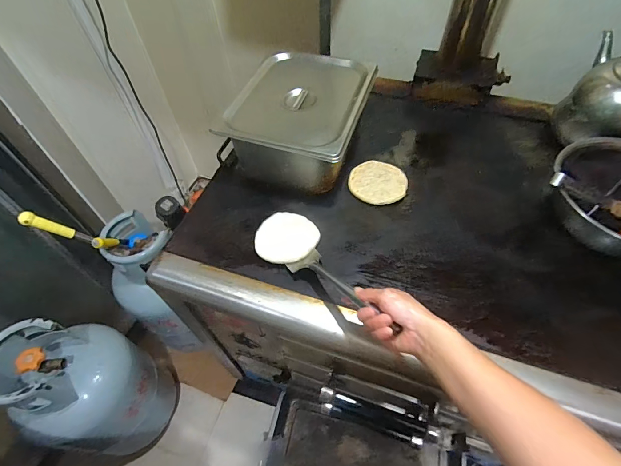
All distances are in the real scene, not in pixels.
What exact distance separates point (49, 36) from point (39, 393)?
84.7 centimetres

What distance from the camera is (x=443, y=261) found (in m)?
0.659

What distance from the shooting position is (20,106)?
943 mm

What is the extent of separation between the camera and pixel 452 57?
0.874 meters

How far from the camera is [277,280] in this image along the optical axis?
650mm

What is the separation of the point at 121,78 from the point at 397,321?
1099mm

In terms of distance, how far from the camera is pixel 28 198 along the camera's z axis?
112.6 centimetres

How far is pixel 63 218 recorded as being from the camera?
1.218 m

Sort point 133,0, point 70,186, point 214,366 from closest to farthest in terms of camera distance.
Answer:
point 133,0, point 70,186, point 214,366

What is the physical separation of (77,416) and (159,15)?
1.197 metres

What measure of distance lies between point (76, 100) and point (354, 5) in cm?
84.3

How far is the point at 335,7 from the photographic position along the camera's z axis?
41.95 inches

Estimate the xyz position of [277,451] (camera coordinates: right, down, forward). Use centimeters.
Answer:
(-11.8, 78.5, 123.8)

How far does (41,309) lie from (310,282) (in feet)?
3.012

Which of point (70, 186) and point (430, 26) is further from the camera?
point (70, 186)

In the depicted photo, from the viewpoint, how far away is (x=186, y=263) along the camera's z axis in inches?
26.04

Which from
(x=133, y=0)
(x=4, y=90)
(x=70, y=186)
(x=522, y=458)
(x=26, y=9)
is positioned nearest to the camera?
(x=522, y=458)

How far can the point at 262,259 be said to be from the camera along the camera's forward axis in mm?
656

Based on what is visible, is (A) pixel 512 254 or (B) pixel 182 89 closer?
(A) pixel 512 254

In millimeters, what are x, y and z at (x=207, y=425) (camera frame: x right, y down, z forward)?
(-401, 754, 1350)

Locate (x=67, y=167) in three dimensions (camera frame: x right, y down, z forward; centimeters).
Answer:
(-79.9, -21.4, 113.5)

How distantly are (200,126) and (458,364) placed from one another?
4.332ft

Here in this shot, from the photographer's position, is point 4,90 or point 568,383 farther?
point 4,90
